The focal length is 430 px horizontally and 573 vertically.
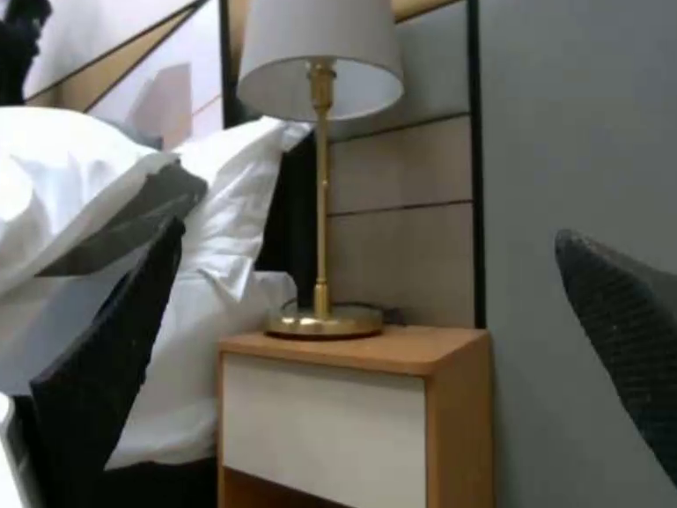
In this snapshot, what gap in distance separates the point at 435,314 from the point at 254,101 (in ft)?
1.568

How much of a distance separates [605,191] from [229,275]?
2.163 ft

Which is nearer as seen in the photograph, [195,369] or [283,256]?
[195,369]

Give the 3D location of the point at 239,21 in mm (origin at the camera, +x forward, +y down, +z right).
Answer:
(1170, -479, -271)

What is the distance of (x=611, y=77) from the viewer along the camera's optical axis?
70.1 cm

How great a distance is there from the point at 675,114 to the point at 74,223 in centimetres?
89.9

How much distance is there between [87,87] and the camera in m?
1.680

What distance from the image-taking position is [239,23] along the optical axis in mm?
1171

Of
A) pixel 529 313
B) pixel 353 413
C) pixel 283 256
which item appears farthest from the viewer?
pixel 283 256

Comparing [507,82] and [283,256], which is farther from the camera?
[283,256]

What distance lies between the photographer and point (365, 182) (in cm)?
94.9

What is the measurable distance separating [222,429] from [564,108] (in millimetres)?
724

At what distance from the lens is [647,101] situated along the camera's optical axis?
676 mm

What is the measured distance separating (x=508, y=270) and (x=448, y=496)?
1.160 ft

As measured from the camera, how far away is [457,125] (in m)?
0.837

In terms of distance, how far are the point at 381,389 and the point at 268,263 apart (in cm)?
48.1

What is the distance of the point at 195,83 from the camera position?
3.756 ft

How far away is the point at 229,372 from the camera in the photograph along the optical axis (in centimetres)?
72.6

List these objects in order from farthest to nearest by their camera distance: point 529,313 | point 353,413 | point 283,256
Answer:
1. point 283,256
2. point 529,313
3. point 353,413

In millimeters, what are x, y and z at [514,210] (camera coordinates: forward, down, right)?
(787, -60, 323)

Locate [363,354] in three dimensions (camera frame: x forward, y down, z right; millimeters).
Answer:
(606, 106, 34)

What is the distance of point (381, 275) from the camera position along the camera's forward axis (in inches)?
36.71
